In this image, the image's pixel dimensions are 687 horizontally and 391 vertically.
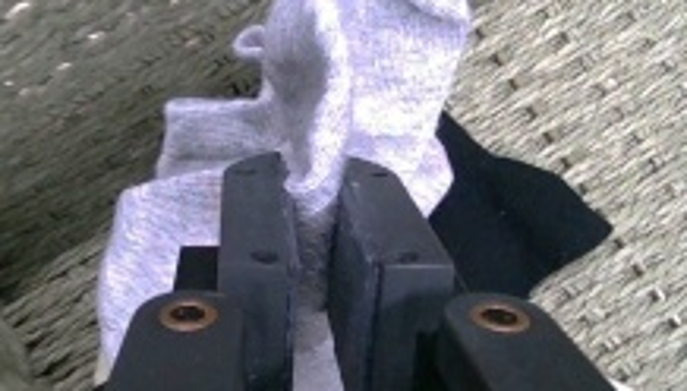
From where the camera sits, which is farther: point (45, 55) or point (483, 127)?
point (483, 127)

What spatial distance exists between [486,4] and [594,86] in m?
0.046

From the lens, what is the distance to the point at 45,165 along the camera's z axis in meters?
0.216

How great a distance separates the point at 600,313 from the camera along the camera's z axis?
0.768 feet

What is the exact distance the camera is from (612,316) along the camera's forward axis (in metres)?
0.234

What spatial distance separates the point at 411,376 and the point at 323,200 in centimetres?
3.5

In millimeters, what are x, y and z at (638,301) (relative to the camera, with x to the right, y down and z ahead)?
(96, 35, 236)

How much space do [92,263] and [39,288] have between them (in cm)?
1.9

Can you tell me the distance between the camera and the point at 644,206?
0.794 ft

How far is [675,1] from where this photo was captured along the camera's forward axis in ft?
0.837

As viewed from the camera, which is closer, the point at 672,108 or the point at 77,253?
the point at 77,253

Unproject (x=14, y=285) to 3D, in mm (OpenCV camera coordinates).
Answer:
(-107, 29, 209)

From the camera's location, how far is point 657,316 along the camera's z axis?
0.776 feet

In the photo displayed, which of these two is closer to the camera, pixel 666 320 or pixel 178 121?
pixel 178 121

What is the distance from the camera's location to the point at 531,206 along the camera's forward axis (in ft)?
0.719

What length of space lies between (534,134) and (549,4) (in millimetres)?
46

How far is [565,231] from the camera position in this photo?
219 millimetres
